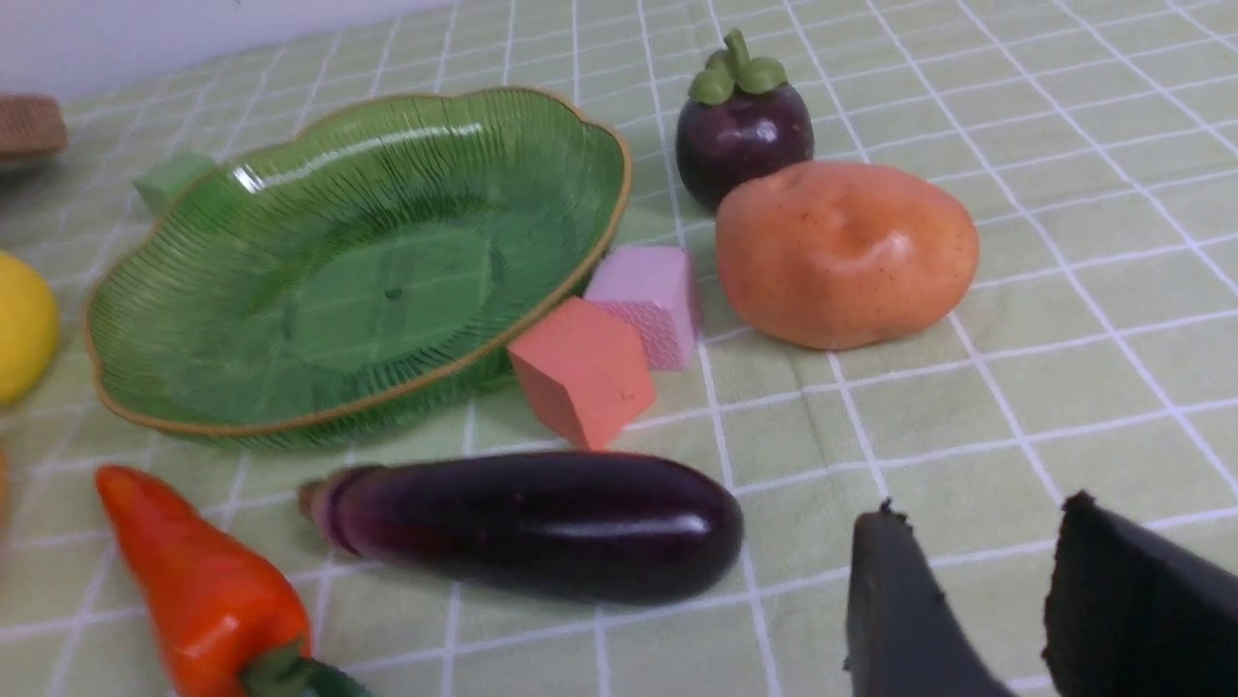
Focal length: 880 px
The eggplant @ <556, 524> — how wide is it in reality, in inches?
I'd put it at 1.6 in.

